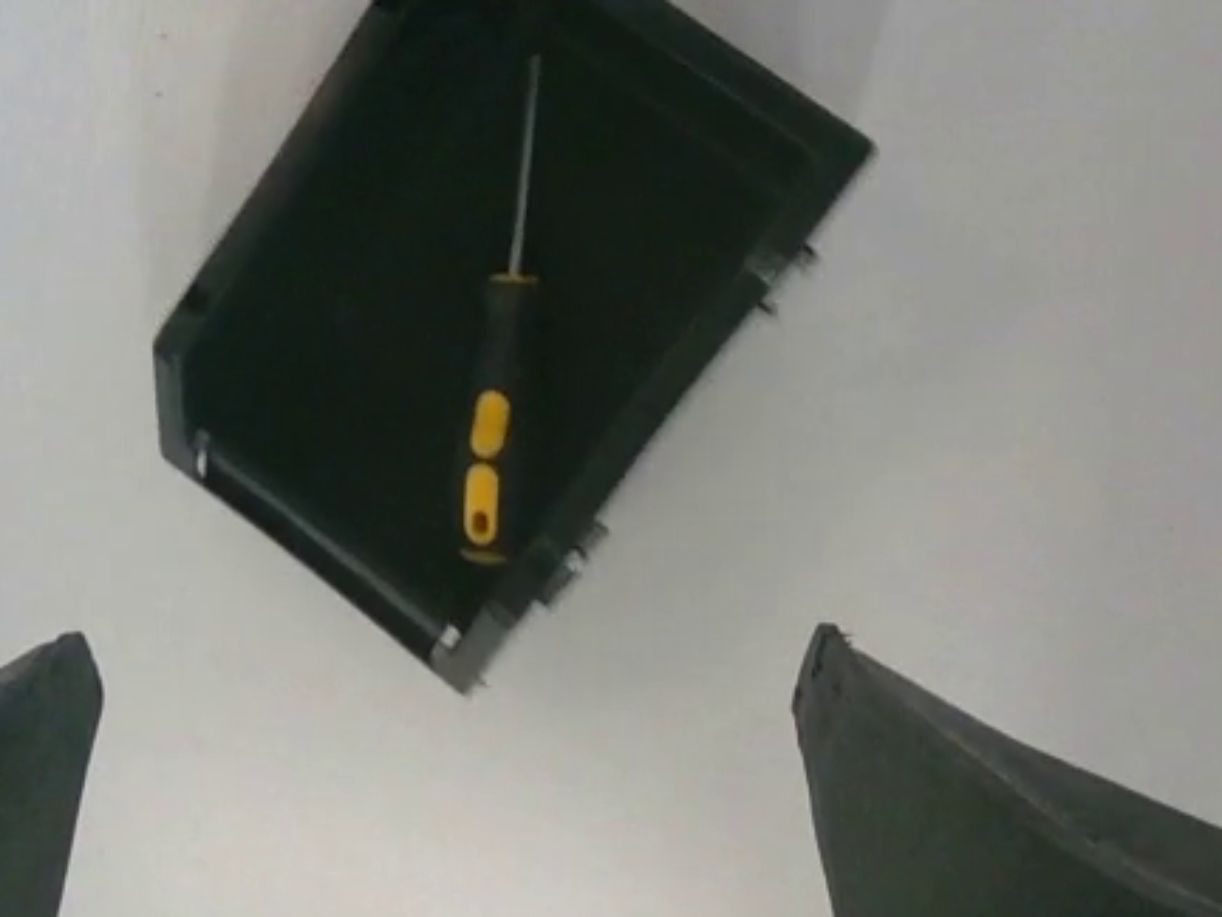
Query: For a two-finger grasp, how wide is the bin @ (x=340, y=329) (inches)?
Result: 5.0
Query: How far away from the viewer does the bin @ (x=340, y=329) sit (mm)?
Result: 358
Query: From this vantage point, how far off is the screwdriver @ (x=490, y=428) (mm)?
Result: 340
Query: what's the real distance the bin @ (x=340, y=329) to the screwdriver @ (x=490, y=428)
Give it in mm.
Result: 56
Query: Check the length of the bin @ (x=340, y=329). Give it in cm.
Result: 17.8
